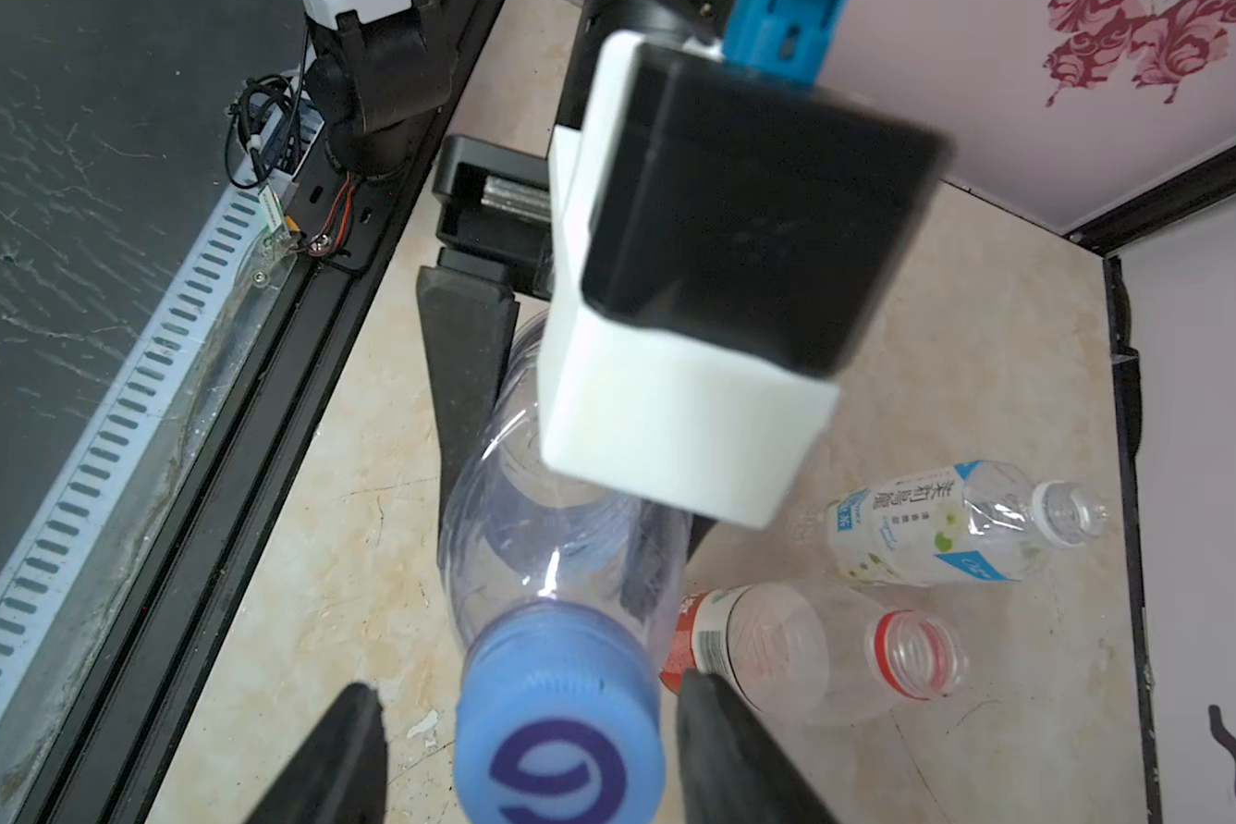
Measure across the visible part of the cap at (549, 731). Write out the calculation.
Real size ≈ 2.6 cm
Edge pixels: (456, 725), (659, 740)
Size in pixels = √((659 - 456)² + (740 - 725)²) = 204 px
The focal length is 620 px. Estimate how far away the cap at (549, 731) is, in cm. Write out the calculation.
Distance from the camera = focal length × real size / size in pixels = 620 × 2.6 / 204 = 7.9 cm
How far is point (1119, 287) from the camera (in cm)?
69.4
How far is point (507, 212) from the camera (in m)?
0.148
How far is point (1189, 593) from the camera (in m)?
0.551
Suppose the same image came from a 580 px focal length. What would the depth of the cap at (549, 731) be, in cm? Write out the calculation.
Distance from the camera = focal length × real size / size in pixels = 580 × 2.6 / 204 = 7.4 cm
